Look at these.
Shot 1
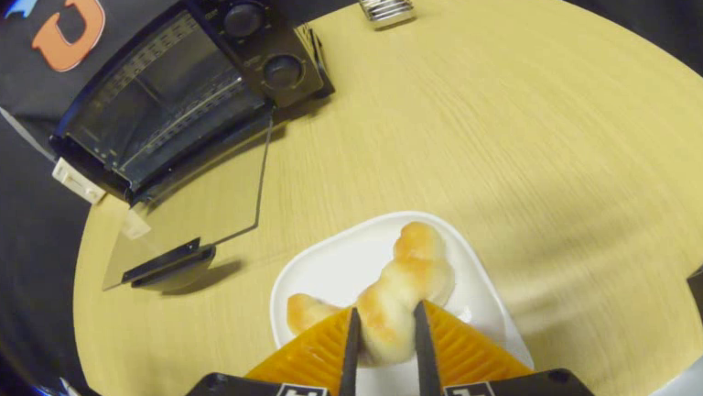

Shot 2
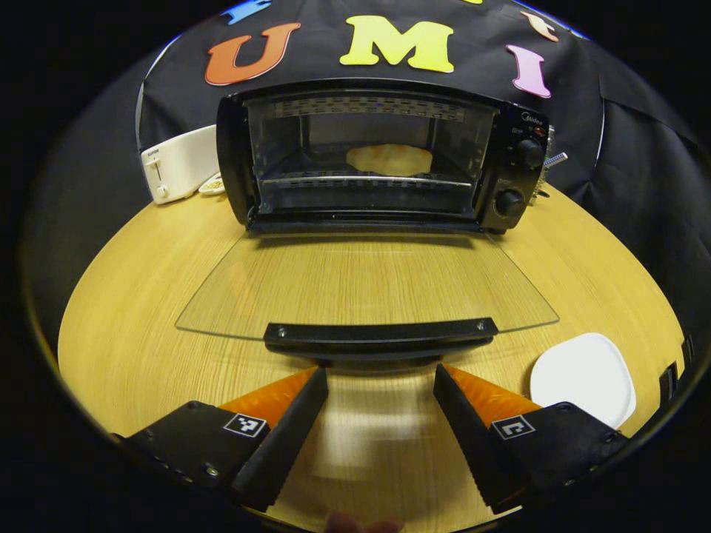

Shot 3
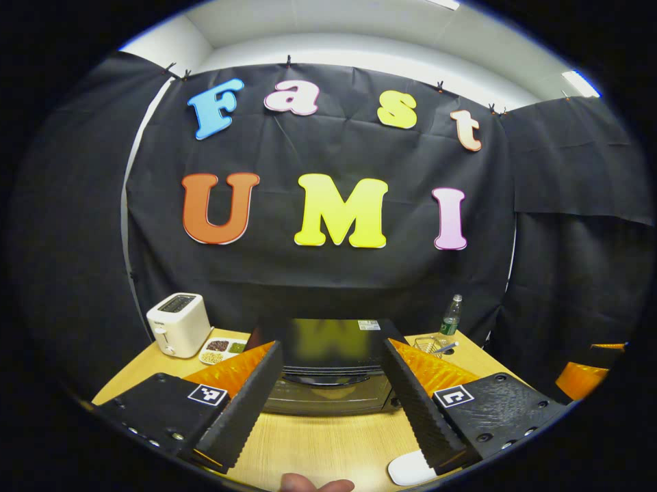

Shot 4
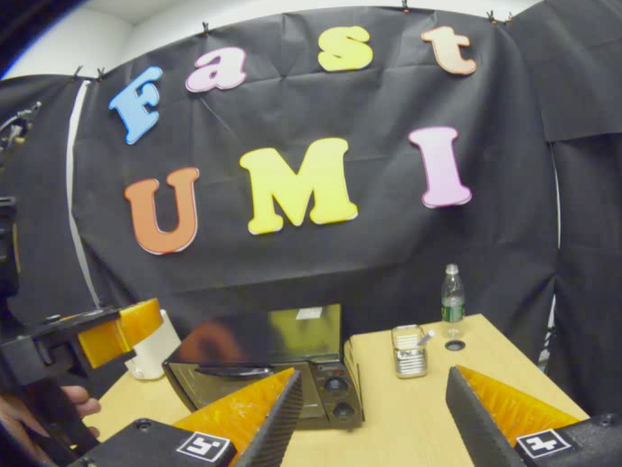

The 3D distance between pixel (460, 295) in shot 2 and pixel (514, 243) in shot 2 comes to 13.9 cm.
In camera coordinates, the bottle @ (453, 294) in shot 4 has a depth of 65.7 cm.
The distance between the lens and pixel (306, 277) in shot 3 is 73.3 cm.
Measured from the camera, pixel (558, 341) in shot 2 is 13.9 cm away.
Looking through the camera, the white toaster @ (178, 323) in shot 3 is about 42.3 cm away.
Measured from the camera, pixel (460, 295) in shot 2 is 19.0 cm away.
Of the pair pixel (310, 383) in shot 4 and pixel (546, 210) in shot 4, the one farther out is pixel (546, 210) in shot 4.
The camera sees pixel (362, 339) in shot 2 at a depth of 12.0 cm.
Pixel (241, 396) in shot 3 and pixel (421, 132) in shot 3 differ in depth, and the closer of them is pixel (241, 396) in shot 3.
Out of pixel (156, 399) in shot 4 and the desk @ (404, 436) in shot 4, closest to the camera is the desk @ (404, 436) in shot 4.
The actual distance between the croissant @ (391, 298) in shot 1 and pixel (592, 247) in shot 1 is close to 11.8 cm.
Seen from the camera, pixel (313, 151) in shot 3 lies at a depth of 72.3 cm.
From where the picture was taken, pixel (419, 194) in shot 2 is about 24.9 cm away.
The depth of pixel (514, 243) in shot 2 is 24.9 cm.
